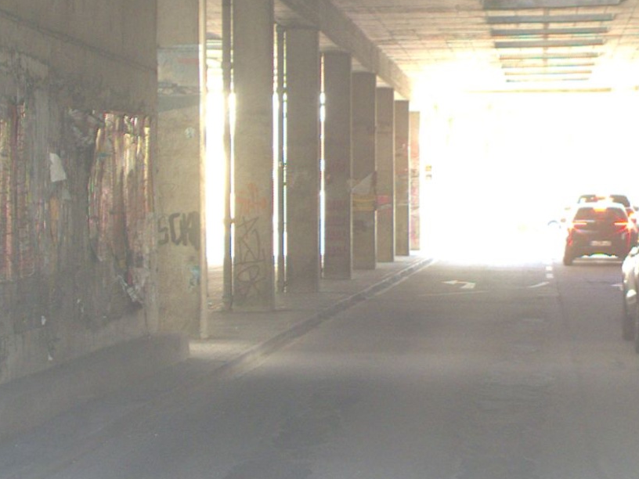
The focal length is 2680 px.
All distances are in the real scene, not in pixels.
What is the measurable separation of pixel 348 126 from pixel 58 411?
32002mm

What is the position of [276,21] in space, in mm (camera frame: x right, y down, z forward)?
(-553, -2792, 34708)

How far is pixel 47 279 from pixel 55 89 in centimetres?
129

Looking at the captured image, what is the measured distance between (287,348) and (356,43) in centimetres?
1935

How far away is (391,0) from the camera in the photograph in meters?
44.8

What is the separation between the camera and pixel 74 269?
62.1ft

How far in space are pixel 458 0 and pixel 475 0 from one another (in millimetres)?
368

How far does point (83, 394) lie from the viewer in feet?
58.9

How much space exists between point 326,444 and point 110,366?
2.45 metres

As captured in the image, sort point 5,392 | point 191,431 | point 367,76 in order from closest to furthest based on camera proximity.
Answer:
point 5,392 < point 191,431 < point 367,76

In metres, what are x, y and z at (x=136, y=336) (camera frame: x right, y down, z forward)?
(-1.48, 0.78, 21.82)

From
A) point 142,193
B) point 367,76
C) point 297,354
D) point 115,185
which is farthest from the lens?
point 367,76

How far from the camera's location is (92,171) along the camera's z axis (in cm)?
1962

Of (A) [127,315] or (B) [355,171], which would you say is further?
(B) [355,171]

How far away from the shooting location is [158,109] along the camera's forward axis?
2316 cm

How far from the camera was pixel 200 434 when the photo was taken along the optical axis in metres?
17.9

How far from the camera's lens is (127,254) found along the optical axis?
21.3 metres

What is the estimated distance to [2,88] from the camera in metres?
16.6

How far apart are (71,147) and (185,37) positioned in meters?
8.84

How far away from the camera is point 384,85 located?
55.9m

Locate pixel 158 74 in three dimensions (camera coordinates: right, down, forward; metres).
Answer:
(-1.39, -1.41, 23.21)

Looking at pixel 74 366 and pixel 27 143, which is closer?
pixel 27 143

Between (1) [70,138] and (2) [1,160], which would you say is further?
(1) [70,138]
